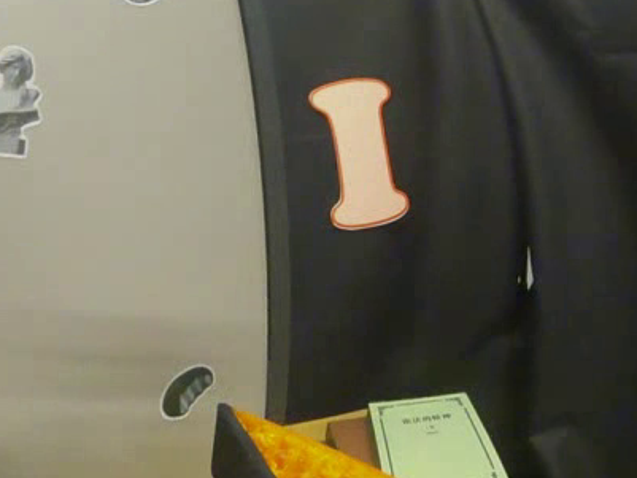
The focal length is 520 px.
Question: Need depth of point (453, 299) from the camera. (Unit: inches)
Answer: From the lens, point (453, 299) is about 42.0 inches away.

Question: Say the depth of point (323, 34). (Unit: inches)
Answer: Point (323, 34) lies at roughly 36.0 inches from the camera.

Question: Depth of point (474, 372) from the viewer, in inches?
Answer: Point (474, 372) appears at a camera distance of 42.2 inches.

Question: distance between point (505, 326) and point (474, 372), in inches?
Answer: A string stretched from point (505, 326) to point (474, 372) would measure 5.0 inches.

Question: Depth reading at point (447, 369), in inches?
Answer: Point (447, 369) has a depth from the camera of 42.4 inches.

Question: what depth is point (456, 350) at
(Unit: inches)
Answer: As far as I can tell, point (456, 350) is 42.3 inches from the camera.

